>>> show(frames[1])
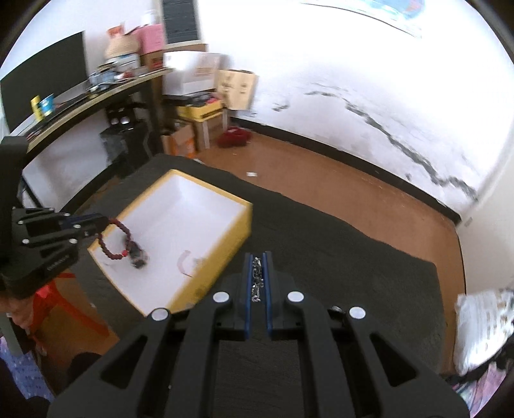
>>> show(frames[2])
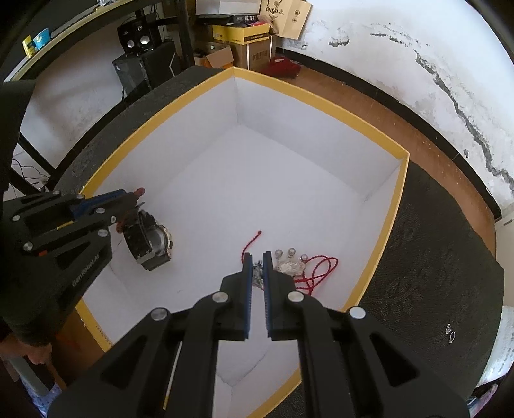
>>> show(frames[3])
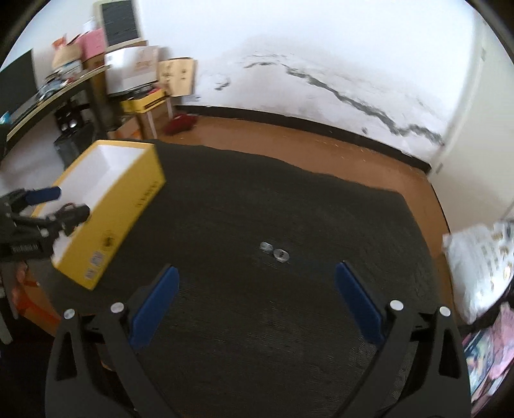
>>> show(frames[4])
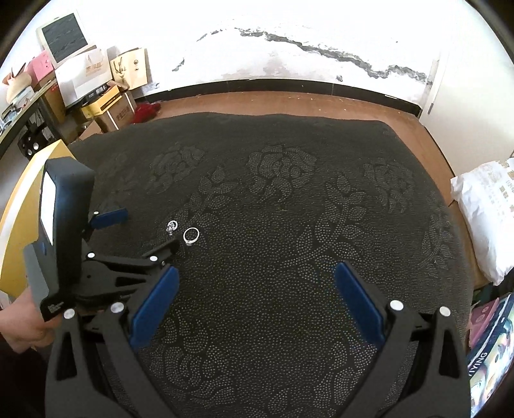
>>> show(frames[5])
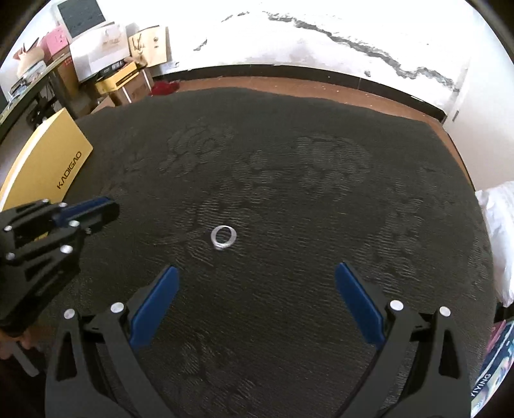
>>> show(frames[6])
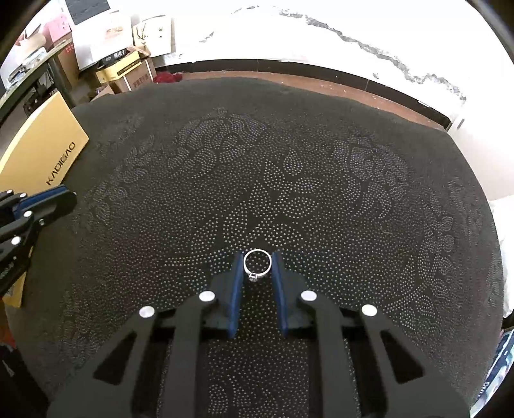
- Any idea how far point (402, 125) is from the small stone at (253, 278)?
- Approximately 0.281 m.
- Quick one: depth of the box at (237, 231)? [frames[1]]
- About 0.434 m from the camera.
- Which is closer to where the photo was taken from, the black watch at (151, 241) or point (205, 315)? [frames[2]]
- Looks like point (205, 315).
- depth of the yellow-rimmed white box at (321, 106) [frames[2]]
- Estimated at 0.188 m.
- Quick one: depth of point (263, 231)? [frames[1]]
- About 0.508 m from the camera.
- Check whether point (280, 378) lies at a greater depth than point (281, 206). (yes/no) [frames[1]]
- No.
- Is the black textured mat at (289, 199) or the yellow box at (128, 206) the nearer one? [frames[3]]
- The yellow box is closer.
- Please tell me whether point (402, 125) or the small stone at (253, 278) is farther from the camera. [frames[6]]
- I think point (402, 125).
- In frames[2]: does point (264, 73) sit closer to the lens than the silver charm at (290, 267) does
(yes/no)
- No.
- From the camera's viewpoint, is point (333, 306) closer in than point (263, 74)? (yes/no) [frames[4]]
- Yes.
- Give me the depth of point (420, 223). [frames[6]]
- The depth is 0.138 m.
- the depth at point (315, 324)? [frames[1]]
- Roughly 0.061 m.
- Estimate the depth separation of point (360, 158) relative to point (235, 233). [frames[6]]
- Depth difference is 0.032 m.
